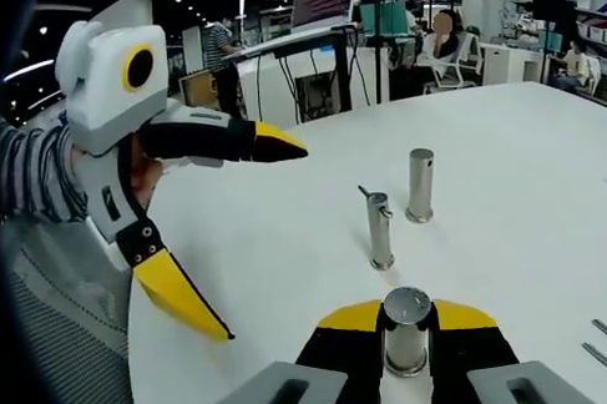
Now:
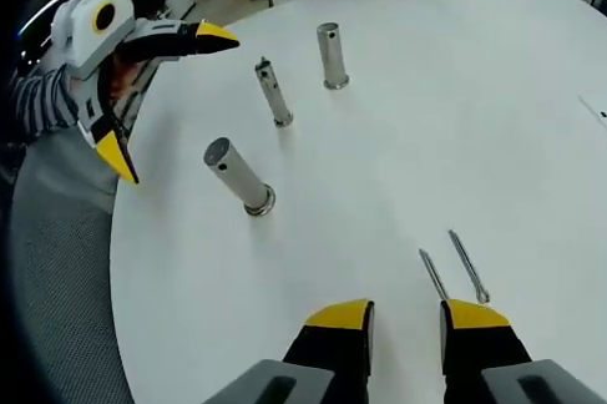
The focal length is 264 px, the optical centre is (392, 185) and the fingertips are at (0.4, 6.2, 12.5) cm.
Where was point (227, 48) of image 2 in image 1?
[292, 157]
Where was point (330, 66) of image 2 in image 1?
[419, 198]
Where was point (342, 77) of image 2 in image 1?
[427, 210]
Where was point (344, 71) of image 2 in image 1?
[429, 203]
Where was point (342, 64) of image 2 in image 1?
[429, 195]
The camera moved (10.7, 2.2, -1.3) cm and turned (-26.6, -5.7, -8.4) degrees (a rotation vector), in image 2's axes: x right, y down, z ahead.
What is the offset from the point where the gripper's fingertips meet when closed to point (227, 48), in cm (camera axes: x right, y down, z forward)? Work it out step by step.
Match in image 1: (292, 157)
Lens distortion: too large to triangulate
Depth ≈ 19.0 cm
Right of the camera ≈ -15.7 cm
Down from the camera ≈ -13.1 cm
From the fingertips = (right, down, depth) - fingertips = (-15.7, -13.1, 19.0) - (0.4, 6.2, 12.5) = (-16.1, -19.3, 6.5) cm
If I closed now, would that point be between the fingertips? no
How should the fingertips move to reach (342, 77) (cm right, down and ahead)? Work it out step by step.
Match in image 1: (427, 210)
Lens distortion: small
Corrected for the turn = (427, 210) rotated by (26.6, 5.7, 8.4) degrees = (463, 90)
Disparity in x = 463 - 342 = 121 px
Pixels from centre = 463 - 392 = 71 px
Depth = (focal length * move right - pixels from centre * move ahead) / disparity = (264 * 10.7 - 71 * (-1.3)) / 121 = (2824.8 - (-92.3)) / 121 = 2917.1 / 121 = 24.1 cm
Right of the camera ≈ -4.9 cm
Down from the camera ≈ -10.5 cm
From the fingertips = (right, down, depth) - fingertips = (-4.9, -10.5, 24.1) - (0.4, 6.2, 12.5) = (-5.3, -16.7, 11.6) cm
If I closed now, would that point be between the fingertips? no
